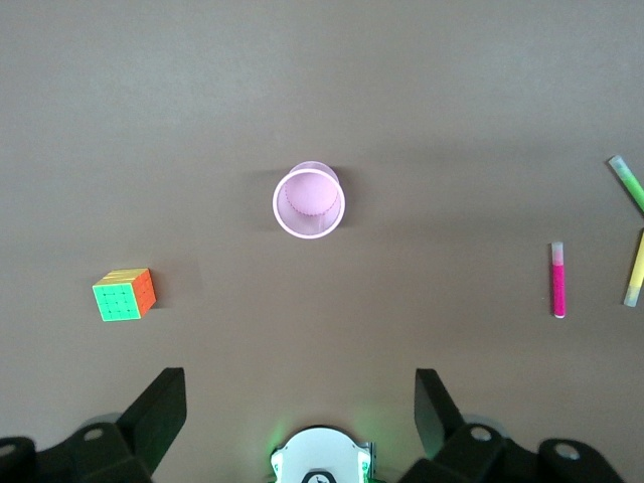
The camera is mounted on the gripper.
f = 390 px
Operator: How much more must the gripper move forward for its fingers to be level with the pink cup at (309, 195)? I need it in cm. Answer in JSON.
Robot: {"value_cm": 42.0}
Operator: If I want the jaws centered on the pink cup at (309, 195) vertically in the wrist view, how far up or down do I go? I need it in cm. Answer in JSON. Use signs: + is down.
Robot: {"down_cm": -9.9}
